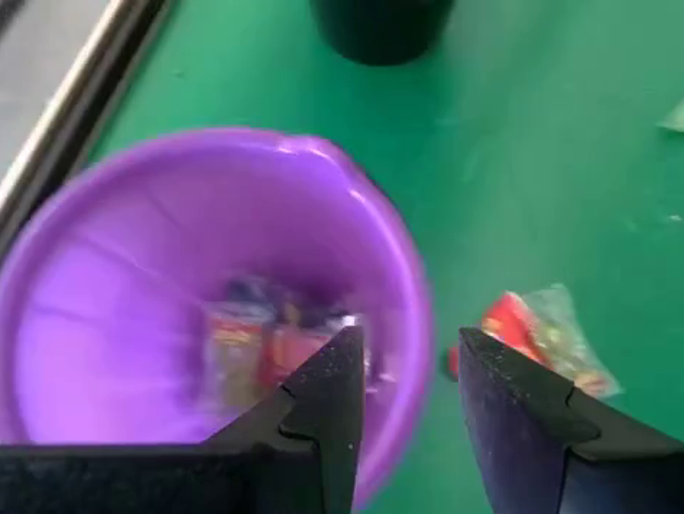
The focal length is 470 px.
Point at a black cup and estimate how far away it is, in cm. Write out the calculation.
Location: (381, 31)
Edge pixels: (321, 32), (440, 32)
Apparent span = 440 - 321 = 119 px
Real span ~ 8.8 cm
Depth = focal length * real span / apparent span = 470 * 8.8 / 119 = 34.8 cm
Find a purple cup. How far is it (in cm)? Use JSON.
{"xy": [219, 203], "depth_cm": 22.9}
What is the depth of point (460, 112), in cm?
35.1
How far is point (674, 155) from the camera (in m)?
0.342
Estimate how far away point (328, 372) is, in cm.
7.9
